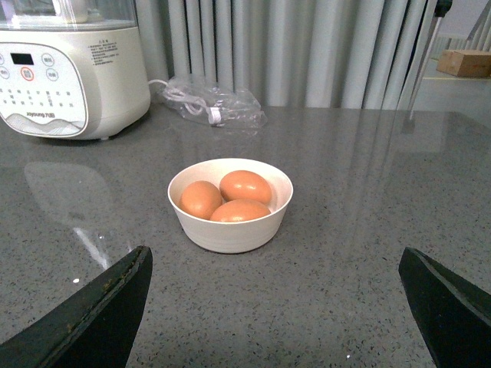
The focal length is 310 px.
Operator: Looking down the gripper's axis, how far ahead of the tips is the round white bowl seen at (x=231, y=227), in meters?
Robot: 0.123 m
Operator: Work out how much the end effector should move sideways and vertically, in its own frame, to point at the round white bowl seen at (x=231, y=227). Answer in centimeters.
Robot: 2.0 cm left, 8.2 cm down
